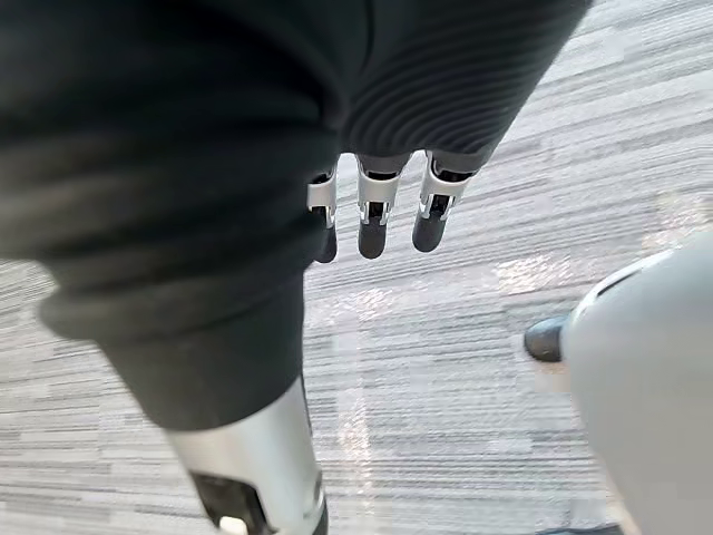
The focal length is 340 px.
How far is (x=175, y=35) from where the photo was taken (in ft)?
0.129

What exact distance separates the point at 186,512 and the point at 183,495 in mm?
31

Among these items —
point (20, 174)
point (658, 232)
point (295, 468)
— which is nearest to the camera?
point (20, 174)

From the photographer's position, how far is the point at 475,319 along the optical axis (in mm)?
532

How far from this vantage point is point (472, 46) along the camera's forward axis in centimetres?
6.2

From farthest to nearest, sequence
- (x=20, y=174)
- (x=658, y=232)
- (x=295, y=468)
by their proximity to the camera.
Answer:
1. (x=658, y=232)
2. (x=295, y=468)
3. (x=20, y=174)

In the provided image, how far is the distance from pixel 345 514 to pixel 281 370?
0.613 meters

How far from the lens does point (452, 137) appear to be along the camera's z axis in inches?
3.65

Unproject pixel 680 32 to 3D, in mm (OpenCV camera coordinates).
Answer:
(510, -382, 494)

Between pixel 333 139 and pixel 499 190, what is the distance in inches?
22.06

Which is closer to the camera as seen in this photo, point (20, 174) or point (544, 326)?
point (20, 174)

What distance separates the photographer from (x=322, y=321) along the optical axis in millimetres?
626

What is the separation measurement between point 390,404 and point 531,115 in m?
0.530

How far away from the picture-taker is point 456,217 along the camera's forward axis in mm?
567

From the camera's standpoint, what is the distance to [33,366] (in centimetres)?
92.3

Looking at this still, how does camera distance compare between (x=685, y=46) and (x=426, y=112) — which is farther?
(x=685, y=46)

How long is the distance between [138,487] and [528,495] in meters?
0.760

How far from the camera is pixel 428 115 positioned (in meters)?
0.081

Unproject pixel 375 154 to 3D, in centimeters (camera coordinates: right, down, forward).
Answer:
(0.8, -3.7, 9.7)

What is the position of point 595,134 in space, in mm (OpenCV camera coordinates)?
(379, -226, 514)

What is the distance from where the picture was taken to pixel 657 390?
165 mm

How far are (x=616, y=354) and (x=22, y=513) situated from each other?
1321 millimetres
